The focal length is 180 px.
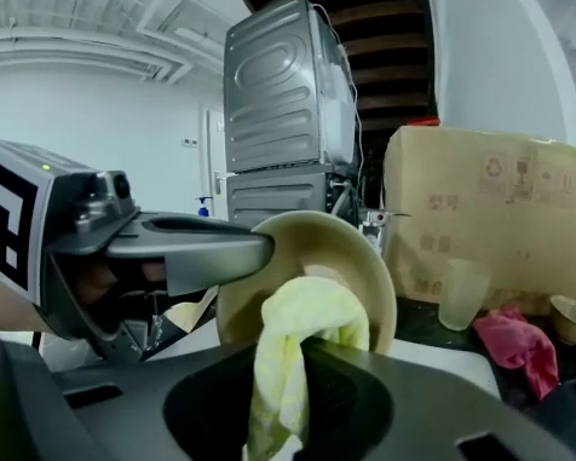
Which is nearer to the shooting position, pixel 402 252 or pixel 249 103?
pixel 402 252

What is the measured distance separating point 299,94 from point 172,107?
207.2 cm

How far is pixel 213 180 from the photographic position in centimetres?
236.7

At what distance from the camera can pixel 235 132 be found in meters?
0.752

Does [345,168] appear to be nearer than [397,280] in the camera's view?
No

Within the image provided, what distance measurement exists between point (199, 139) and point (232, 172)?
6.031 feet

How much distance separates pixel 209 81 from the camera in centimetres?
205.4

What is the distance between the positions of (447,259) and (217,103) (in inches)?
117.18

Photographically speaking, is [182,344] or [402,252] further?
[402,252]

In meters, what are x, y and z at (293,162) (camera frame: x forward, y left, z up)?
(0.648, -0.020, 0.246)

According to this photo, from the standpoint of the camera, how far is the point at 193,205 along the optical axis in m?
2.161

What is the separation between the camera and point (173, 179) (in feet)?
6.276

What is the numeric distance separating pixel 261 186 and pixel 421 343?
2.301 ft

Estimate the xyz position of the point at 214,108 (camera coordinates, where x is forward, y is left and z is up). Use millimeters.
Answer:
(2204, 997, 1716)

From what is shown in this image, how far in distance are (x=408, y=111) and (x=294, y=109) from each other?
1540mm

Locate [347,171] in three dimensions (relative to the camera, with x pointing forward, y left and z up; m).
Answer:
(0.751, -0.255, 0.255)

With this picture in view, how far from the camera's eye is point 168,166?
6.031 feet

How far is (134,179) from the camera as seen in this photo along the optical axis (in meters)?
1.531

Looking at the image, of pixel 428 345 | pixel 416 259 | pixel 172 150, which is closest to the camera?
pixel 428 345

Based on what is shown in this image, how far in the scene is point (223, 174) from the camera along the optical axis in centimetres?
247.5

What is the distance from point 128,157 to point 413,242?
2308 mm

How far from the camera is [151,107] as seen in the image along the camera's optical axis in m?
1.540

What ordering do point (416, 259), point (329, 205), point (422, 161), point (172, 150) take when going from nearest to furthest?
1. point (422, 161)
2. point (416, 259)
3. point (329, 205)
4. point (172, 150)
